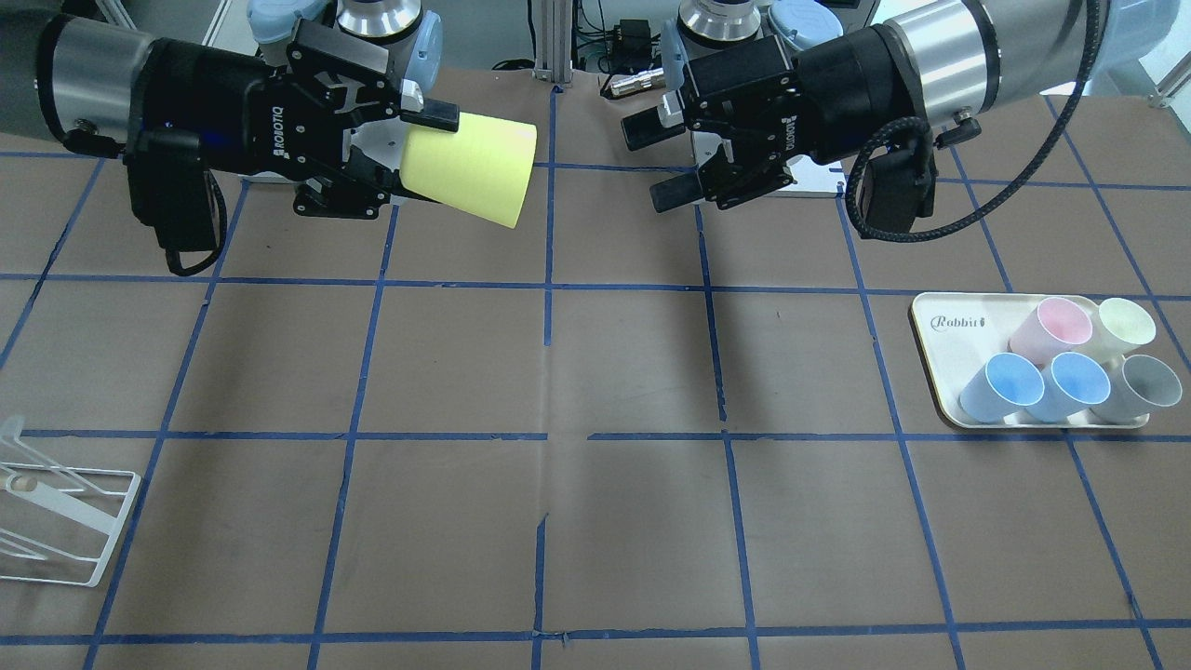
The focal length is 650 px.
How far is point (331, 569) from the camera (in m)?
0.76
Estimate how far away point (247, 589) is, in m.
0.74
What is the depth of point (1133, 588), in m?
0.79
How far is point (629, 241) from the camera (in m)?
1.03
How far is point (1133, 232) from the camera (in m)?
1.09
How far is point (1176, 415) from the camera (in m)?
0.91
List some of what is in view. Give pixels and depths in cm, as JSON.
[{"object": "cream rabbit tray", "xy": [957, 333], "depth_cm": 95.4}, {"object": "silver cylindrical connector", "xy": [623, 87], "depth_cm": 116.6}, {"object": "grey plastic cup", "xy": [1138, 385], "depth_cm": 87.9}, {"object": "pale yellow plastic cup", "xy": [1118, 326], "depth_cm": 92.2}, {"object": "pink plastic cup", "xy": [1056, 327], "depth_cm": 92.2}]
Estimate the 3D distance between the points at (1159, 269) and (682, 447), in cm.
85.0
